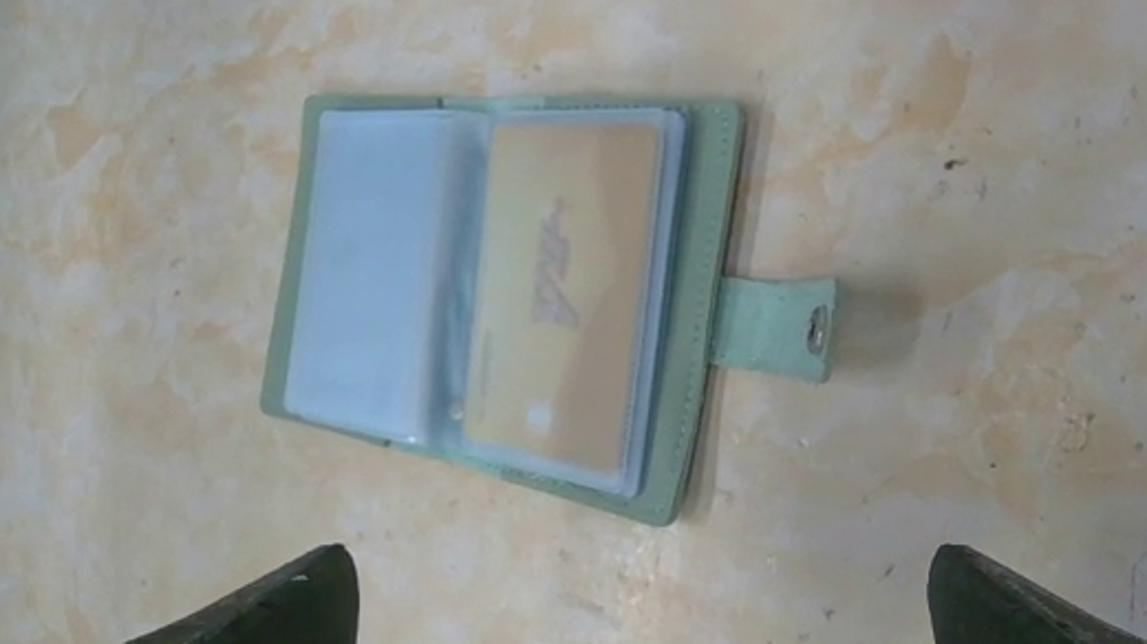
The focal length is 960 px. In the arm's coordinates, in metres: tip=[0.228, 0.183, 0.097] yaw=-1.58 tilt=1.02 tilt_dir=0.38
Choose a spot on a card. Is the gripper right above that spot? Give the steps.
Card: at (574, 170)
Spot straight below the gripper: (838, 534)
Error right in the image ≈ -0.065 m
Error up in the image ≈ 0.090 m
Image right, in the arm's axes = (cos(yaw), sin(yaw)) = (cos(-1.58), sin(-1.58)) = (-0.009, -1.000)
Image up, in the arm's axes = (-sin(yaw), cos(yaw)) = (1.000, -0.009)
Move = error right × image right + error up × image up = -0.065 × (-0.009, -1.000) + 0.090 × (1.000, -0.009) = (0.091, 0.064) m
Target = tip + move = (0.228, 0.183) + (0.091, 0.064) = (0.319, 0.247) m
Length of the move = √(0.091² + 0.064²) = 0.111 m
Lined up (within 0.02 m)? 0.111 ≥ 0.02, so no
